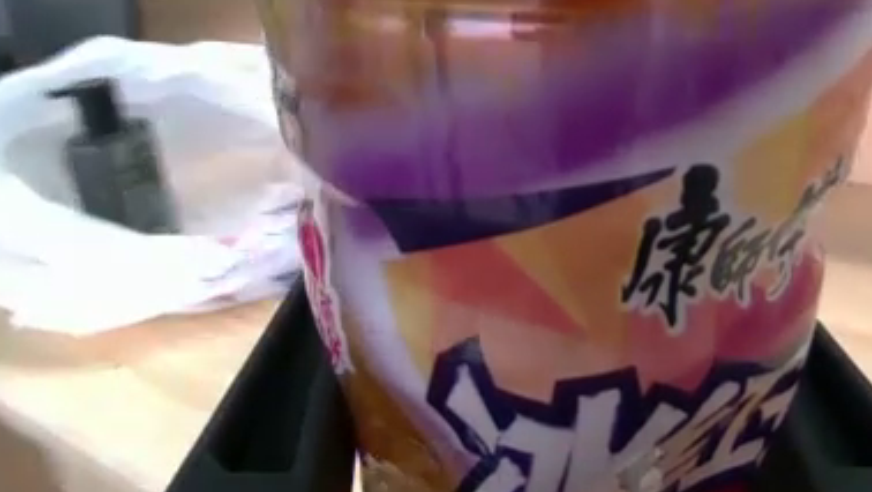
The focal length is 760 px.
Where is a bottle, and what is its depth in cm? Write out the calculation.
Location: (114, 160)
Edge pixels: (69, 173), (156, 149)
Size in pixels = sqrt((156 - 69)^2 + (173 - 149)^2) = 90 px
Real size ≈ 6.3 cm
Depth = focal length * real size / size in pixels = 760 * 6.3 / 90 = 53.2 cm
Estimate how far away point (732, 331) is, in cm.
7.1
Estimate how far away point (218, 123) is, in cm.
65.8
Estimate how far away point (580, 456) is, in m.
0.075
